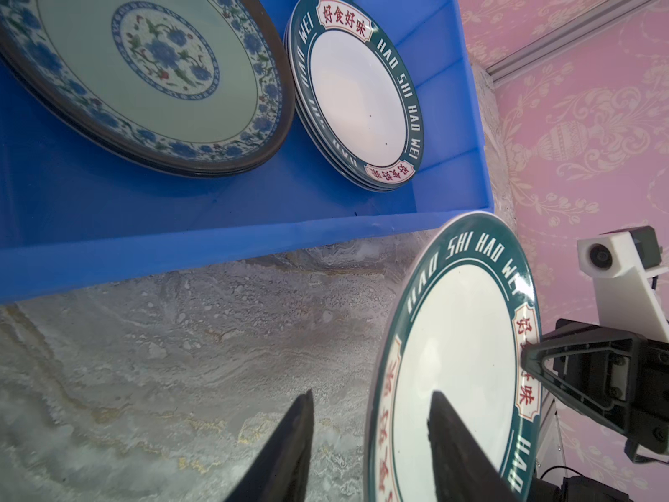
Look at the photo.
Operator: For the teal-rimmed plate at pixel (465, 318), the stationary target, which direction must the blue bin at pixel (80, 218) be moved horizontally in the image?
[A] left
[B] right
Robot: B
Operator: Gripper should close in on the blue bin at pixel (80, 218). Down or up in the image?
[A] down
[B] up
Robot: B
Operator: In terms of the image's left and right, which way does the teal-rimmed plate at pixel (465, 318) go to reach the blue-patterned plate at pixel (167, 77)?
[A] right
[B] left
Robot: B
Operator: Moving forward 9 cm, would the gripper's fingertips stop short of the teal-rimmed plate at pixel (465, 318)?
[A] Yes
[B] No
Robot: B
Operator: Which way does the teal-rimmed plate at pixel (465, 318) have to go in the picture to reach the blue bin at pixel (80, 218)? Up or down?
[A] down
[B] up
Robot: B
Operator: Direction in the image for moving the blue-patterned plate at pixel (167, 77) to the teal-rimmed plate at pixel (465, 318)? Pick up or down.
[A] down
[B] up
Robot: A
